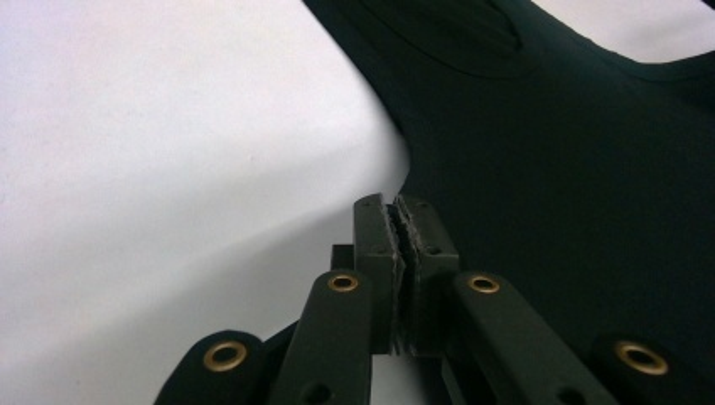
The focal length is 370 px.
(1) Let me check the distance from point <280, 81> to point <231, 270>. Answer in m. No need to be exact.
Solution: About 0.10 m.
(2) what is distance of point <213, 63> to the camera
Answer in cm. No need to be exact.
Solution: Looks like 18 cm.
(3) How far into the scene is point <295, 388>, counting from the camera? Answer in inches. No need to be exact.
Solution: Close to 2 in.
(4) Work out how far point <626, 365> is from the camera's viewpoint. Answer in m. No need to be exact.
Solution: About 0.05 m from the camera.
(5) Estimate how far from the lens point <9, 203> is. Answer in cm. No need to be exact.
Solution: Roughly 13 cm.
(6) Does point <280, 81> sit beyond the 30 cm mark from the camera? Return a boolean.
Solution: false
